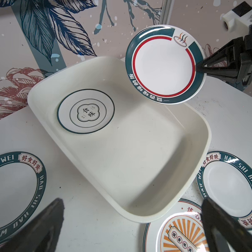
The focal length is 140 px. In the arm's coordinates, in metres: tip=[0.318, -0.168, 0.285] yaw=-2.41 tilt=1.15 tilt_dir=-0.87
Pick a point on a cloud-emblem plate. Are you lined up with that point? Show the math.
Cloud-emblem plate: pixel (86, 111)
Where the gripper would land if it went straight down: (122, 234)
Gap right in the image: about -0.130 m
Gap up in the image: about 0.304 m
Image right, in the arm's axes = (cos(yaw), sin(yaw)) = (cos(-2.41), sin(-2.41)) = (-0.744, -0.668)
Image up, in the arm's axes = (-sin(yaw), cos(yaw)) = (0.668, -0.744)
Move = gap right * image right + gap up * image up = -0.130 * (-0.744, -0.668) + 0.304 * (0.668, -0.744) = (0.300, -0.139) m
Target = tip + move = (0.318, -0.168) + (0.300, -0.139) = (0.618, -0.307) m
Distance to move = sqrt(0.300^2 + (-0.139)^2) = 0.331 m
Lined up (within 0.02 m)? 0.331 >= 0.02, so no
